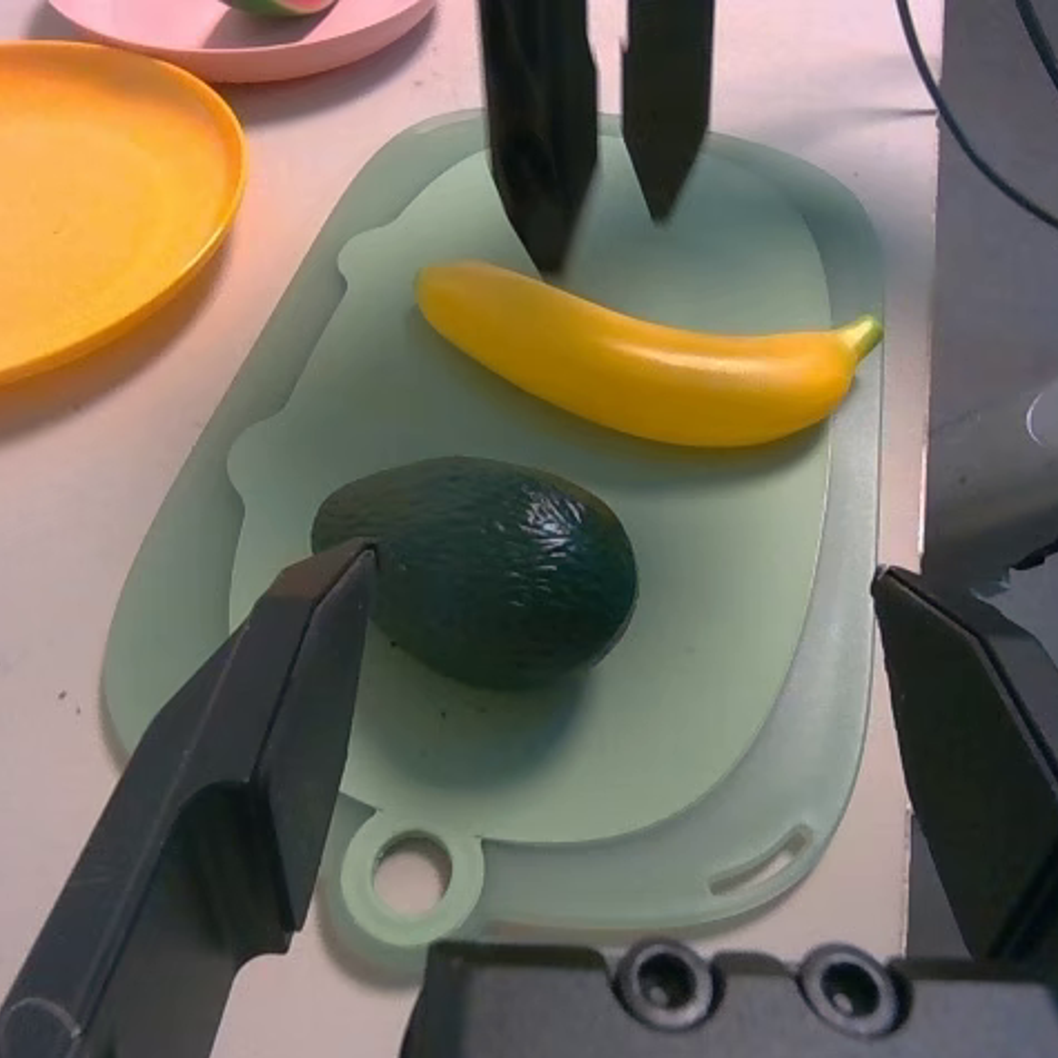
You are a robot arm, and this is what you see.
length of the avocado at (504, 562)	9cm
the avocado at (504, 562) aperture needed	5cm
